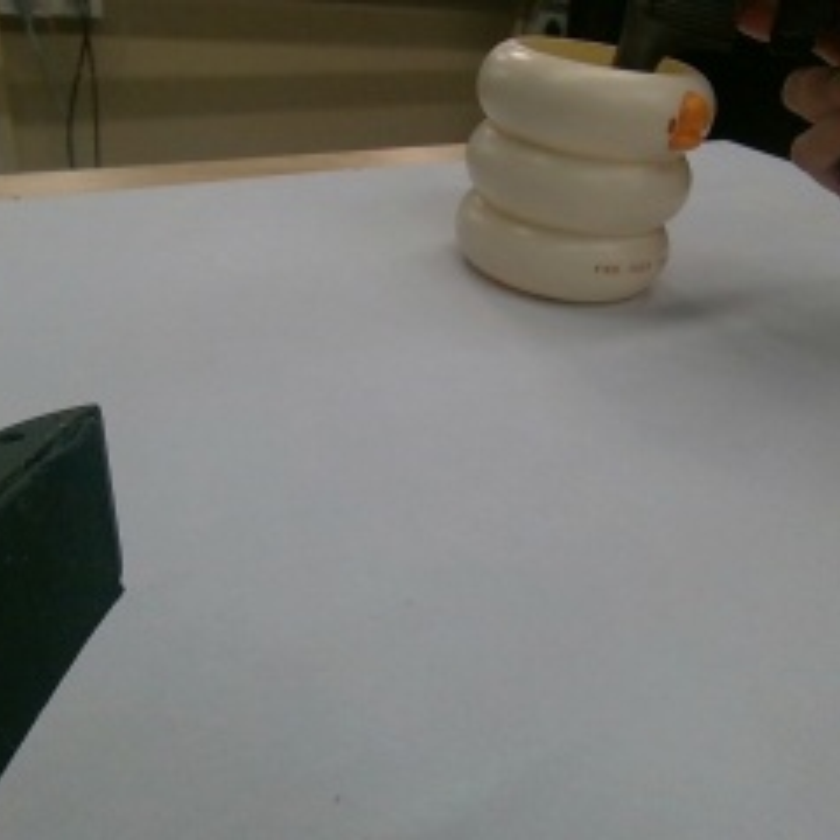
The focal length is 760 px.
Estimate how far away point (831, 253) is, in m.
0.456
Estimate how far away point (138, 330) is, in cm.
28.1
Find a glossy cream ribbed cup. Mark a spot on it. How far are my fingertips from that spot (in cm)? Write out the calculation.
Where the fingertips would meet: pixel (477, 434), depth ≈ 11.2 cm
Glossy cream ribbed cup: pixel (575, 166), depth ≈ 31.2 cm
Ahead = object depth − fingertip depth = 31.2 − 11.2 = 20.0 cm
Right of the fingertips ≈ 5.8 cm
Down from the fingertips ≈ -10.7 cm
Straight-line distance = √(ahead² + right² + down²) = √(20.0² + 5.8² + (-10.7)²) = 23.4 cm
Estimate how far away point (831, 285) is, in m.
0.410
